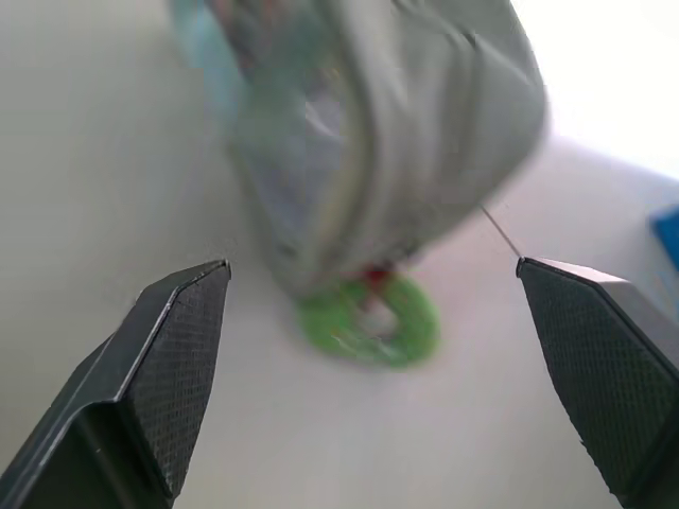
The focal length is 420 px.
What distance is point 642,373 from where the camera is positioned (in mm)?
61

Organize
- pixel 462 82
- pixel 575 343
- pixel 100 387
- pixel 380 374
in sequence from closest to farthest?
pixel 100 387 < pixel 575 343 < pixel 462 82 < pixel 380 374

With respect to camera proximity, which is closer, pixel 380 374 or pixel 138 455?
pixel 138 455

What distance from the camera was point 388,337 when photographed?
0.236 m

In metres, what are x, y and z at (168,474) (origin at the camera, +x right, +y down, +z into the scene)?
(-0.026, 0.035, 0.065)

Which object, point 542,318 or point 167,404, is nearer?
point 167,404

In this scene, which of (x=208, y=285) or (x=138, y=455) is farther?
(x=208, y=285)

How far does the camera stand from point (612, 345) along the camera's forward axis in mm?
68

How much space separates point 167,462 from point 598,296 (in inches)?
3.03

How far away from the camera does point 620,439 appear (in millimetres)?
66

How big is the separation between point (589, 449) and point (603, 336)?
0.84 inches

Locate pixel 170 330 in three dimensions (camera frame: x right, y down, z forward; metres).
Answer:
(-0.027, 0.012, 0.068)

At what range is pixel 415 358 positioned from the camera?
0.233m

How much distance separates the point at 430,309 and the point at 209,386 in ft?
0.592

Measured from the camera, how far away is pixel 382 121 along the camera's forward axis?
130 millimetres

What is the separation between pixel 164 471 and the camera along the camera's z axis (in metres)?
0.064

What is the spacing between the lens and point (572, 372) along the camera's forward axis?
0.079 metres

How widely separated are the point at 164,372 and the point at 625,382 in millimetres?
73

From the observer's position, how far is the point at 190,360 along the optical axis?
76 millimetres

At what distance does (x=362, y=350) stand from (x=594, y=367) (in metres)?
0.163

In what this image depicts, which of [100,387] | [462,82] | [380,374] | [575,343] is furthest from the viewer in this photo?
[380,374]

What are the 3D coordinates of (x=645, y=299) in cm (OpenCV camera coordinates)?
(5.3, 0.8, 7.0)

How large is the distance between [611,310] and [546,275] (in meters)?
0.020
